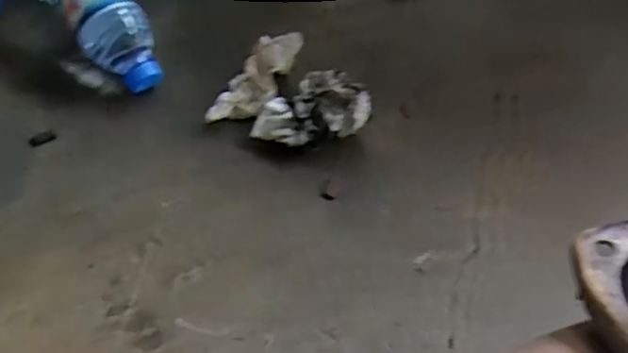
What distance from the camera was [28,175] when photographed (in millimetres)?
541

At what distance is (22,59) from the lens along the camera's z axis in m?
0.61

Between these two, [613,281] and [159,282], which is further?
[159,282]

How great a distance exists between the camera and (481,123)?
596 mm

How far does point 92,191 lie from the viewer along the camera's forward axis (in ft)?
1.77

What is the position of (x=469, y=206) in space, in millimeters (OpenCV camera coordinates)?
(134, 26, 557)

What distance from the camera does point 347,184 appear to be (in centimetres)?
56.2

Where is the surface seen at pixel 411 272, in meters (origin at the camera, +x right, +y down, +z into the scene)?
(0.080, 0.079, 0.528)

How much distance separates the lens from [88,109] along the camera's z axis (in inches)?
23.15

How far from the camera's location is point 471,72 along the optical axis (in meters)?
0.61

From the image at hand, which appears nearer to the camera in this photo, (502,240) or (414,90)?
(502,240)

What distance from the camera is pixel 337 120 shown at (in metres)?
0.56

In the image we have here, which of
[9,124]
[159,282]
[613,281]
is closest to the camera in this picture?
[613,281]

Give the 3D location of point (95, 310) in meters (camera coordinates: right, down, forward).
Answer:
(-0.167, 0.103, 0.492)

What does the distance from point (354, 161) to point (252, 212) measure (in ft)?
0.34

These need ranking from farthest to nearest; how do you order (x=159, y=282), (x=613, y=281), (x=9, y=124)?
(x=9, y=124), (x=159, y=282), (x=613, y=281)

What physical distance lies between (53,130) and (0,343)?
187 millimetres

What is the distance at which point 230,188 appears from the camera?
21.54 inches

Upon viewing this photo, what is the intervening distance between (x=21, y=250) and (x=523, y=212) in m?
0.42

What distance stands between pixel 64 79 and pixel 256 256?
0.848 feet

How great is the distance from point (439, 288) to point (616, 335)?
0.20m

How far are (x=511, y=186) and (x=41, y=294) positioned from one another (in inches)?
15.70

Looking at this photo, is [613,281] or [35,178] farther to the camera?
[35,178]
